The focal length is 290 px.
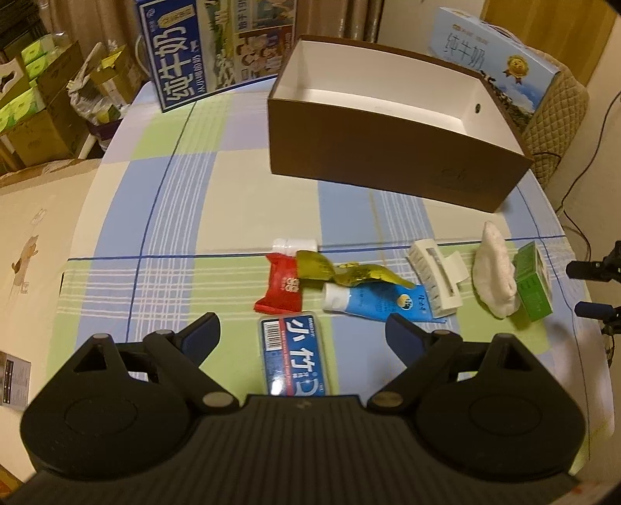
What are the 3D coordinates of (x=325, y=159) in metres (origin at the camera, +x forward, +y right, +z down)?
(0.348, 0.026, -0.108)

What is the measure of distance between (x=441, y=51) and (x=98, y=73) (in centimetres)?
105.3

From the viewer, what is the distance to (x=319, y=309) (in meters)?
0.296

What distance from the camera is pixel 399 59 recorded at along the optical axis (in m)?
0.413

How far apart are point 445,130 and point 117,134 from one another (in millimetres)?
522

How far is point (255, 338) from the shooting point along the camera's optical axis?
27.6cm

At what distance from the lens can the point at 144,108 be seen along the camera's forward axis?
1.505 feet

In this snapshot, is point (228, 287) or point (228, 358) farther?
point (228, 287)

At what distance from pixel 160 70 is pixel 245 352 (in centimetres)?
45.3

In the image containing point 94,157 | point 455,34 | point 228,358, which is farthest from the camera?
point 94,157

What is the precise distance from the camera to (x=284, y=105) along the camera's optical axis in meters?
0.284

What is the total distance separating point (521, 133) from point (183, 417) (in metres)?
0.669

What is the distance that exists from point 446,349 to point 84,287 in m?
0.378

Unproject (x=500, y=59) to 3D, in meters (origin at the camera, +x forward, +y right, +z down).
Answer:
(0.375, 0.382, -0.365)

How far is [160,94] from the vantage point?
41.6 cm

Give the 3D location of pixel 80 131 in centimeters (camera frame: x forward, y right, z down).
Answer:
(83.3, -89.7, -46.4)

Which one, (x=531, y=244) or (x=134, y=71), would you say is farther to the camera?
(x=134, y=71)

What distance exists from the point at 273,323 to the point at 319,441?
211mm

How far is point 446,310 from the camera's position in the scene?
0.891ft

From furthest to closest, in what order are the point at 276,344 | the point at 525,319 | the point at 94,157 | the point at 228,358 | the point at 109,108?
the point at 94,157 > the point at 109,108 > the point at 525,319 > the point at 228,358 > the point at 276,344

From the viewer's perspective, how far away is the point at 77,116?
2.593 ft

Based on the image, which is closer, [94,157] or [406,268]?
[406,268]

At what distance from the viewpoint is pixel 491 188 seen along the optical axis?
33.2 cm
